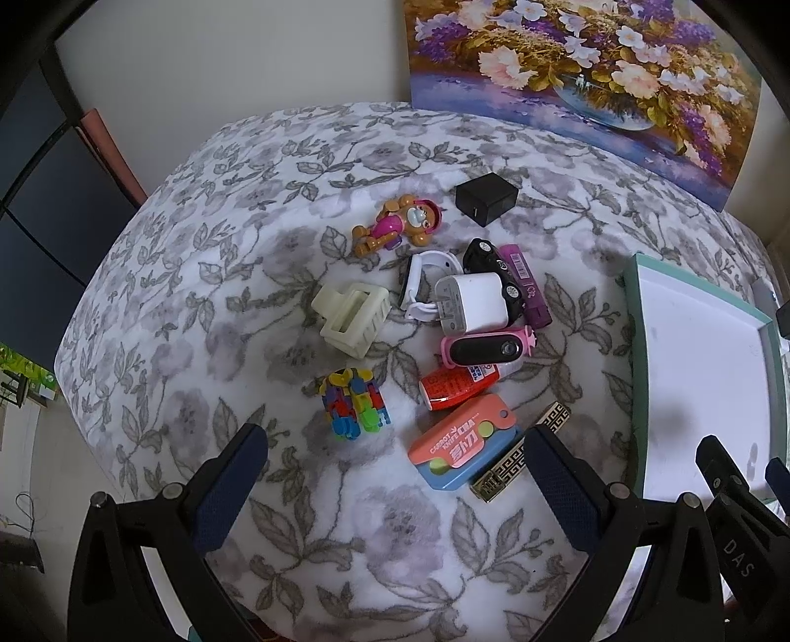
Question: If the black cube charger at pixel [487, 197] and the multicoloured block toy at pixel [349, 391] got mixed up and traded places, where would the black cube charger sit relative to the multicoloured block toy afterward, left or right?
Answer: left

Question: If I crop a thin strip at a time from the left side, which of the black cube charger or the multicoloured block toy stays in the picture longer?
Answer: the black cube charger

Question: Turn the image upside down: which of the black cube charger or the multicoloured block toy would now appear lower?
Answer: the black cube charger

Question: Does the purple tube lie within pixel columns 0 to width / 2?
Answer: no

